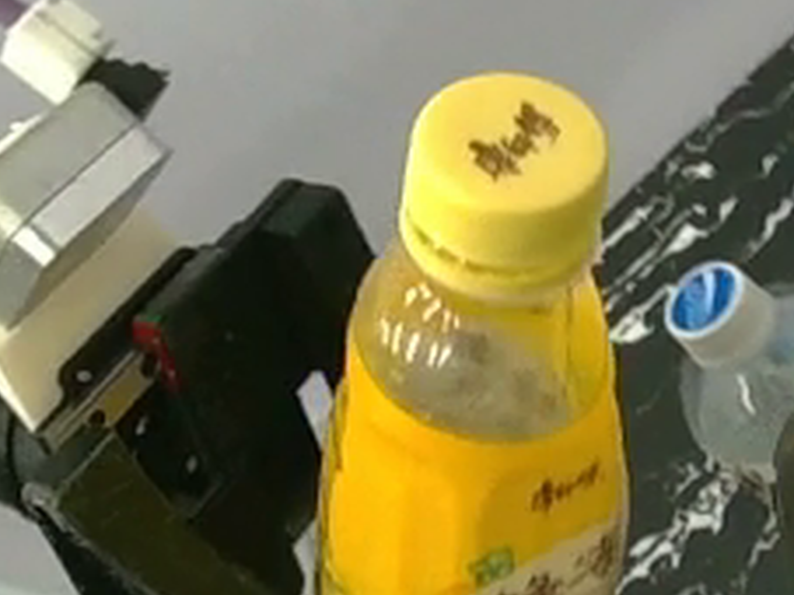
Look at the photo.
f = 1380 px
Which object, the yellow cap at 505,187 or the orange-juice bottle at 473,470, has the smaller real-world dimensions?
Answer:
yellow cap
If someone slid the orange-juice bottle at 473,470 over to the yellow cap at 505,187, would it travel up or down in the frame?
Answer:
up
